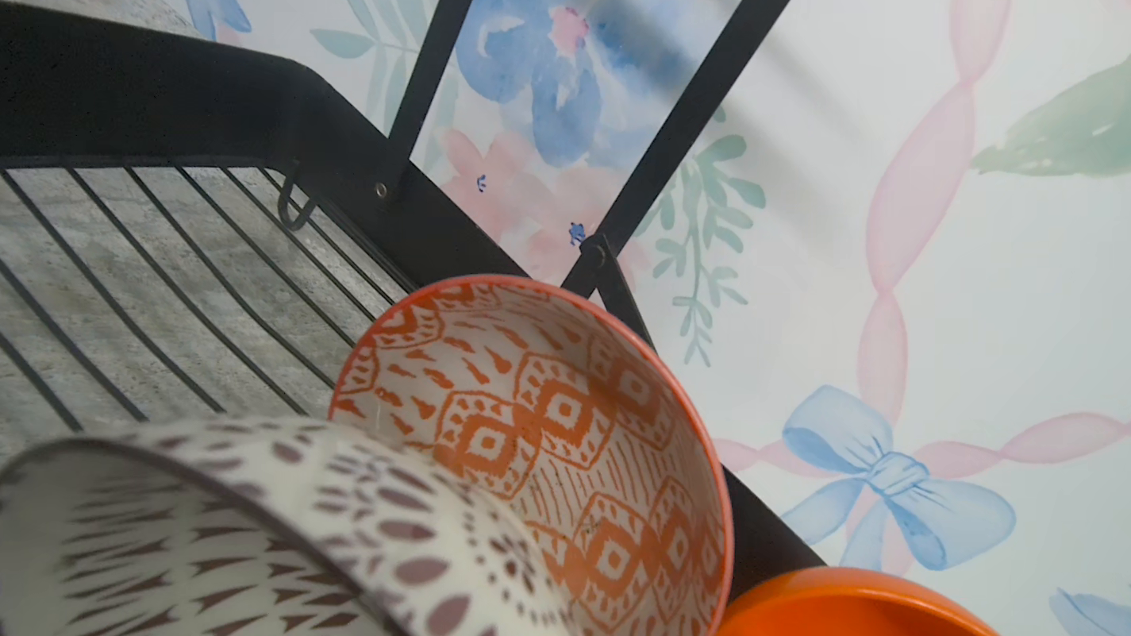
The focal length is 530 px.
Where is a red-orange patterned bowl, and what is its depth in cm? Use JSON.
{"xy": [553, 396], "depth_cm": 15.2}
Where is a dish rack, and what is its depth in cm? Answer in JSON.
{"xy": [103, 158], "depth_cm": 18.5}
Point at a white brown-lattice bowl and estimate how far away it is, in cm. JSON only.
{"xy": [256, 595], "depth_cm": 12.0}
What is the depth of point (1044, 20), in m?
0.234
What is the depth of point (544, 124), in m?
0.310
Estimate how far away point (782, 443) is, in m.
0.341
